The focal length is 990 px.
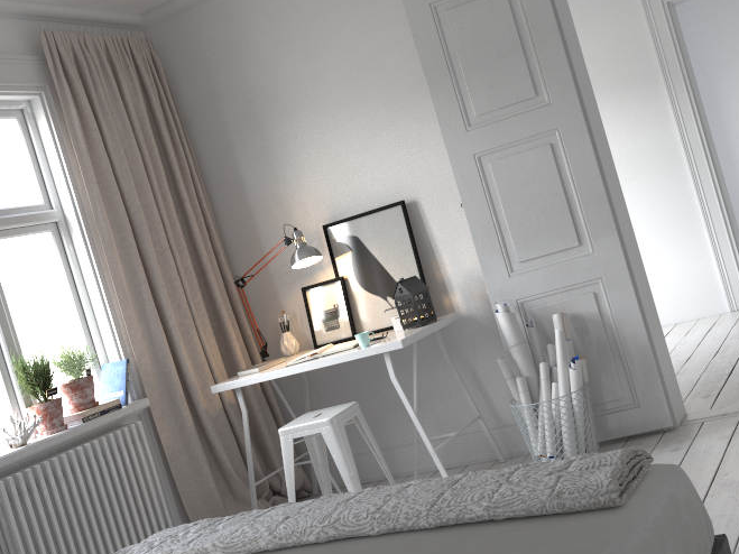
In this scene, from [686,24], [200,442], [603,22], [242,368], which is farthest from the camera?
[686,24]

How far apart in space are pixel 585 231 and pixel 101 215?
2.29 metres

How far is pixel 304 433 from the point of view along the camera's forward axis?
14.8ft

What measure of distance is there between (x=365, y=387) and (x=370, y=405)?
0.33ft

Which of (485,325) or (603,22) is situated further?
(603,22)

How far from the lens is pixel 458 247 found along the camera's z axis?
4931mm

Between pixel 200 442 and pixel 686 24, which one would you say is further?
pixel 686 24

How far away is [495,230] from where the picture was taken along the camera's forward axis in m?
4.68

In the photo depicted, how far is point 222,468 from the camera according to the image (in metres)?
5.03

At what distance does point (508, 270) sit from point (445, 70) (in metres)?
0.99

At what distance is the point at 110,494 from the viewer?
444 cm

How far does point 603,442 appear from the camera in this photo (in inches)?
185

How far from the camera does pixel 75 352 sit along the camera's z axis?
456cm

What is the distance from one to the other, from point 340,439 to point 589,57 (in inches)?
167

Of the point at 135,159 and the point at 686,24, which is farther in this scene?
the point at 686,24

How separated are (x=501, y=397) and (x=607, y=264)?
2.95 feet

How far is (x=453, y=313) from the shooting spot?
16.2 feet

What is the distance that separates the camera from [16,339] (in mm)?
4497

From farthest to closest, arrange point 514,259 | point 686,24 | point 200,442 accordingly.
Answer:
point 686,24
point 200,442
point 514,259

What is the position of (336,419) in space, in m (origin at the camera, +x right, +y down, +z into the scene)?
(-0.14, 0.64, 4.48)

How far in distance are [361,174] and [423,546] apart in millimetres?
3202

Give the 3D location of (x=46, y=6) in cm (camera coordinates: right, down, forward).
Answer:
(-156, -131, 490)

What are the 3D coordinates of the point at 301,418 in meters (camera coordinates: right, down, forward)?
(-0.32, 0.66, 4.70)
